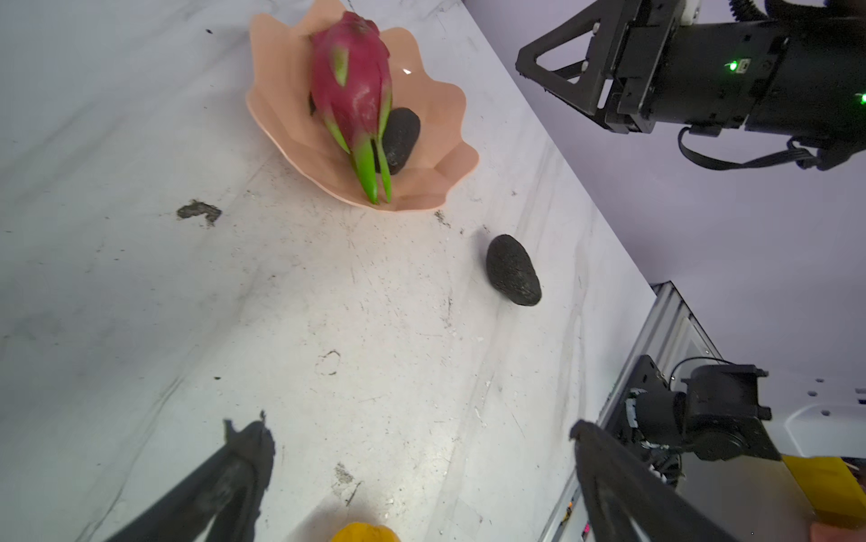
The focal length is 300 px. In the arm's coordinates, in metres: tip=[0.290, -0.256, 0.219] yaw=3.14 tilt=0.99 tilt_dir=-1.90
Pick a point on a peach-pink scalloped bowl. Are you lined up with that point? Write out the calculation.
Peach-pink scalloped bowl: at (443, 159)
Where the gripper would land if lowered vertically: (323, 429)
Error right in the picture ≈ 0.099 m
Error up in the picture ≈ 0.284 m
Picture right, in the arm's axes = (cos(yaw), sin(yaw)) = (cos(3.14), sin(3.14)) = (-1.000, 0.002)
Picture up, in the arm's axes = (-sin(yaw), cos(yaw)) = (-0.002, -1.000)
Move = error right × picture right + error up × picture up = 0.099 × (-1.000, 0.002) + 0.284 × (-0.002, -1.000) = (-0.100, -0.284) m
Goal = tip + move = (0.290, -0.256) + (-0.100, -0.284) = (0.190, -0.540) m
Length of the move = √((-0.100)² + (-0.284)²) = 0.301 m
Lined up (within 0.02 m)? 0.301 ≥ 0.02, so no
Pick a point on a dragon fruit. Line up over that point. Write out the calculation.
Dragon fruit: at (350, 91)
Where the gripper would land if lowered vertically: (323, 429)
Error right in the picture ≈ -0.028 m, after correcting for the viewing angle (in raw pixels, the point is right of the landing spot)
Error up in the picture ≈ 0.267 m
Picture right, in the arm's axes = (cos(yaw), sin(yaw)) = (cos(3.14), sin(3.14)) = (-1.000, 0.002)
Picture up, in the arm's axes = (-sin(yaw), cos(yaw)) = (-0.002, -1.000)
Move = error right × picture right + error up × picture up = -0.028 × (-1.000, 0.002) + 0.267 × (-0.002, -1.000) = (0.027, -0.267) m
Goal = tip + move = (0.290, -0.256) + (0.027, -0.267) = (0.317, -0.523) m
Length of the move = √(0.027² + (-0.267)²) = 0.268 m
Already lined up (within 0.02 m)? 0.268 ≥ 0.02, so no
